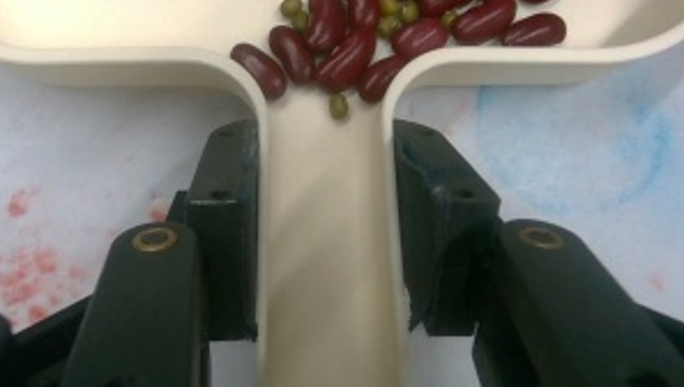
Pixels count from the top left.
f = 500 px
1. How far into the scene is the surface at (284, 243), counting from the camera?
I'd say 4.0 in.
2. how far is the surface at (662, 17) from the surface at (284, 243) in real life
Estimated: 3.6 in.
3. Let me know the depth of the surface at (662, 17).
4.3 in from the camera.
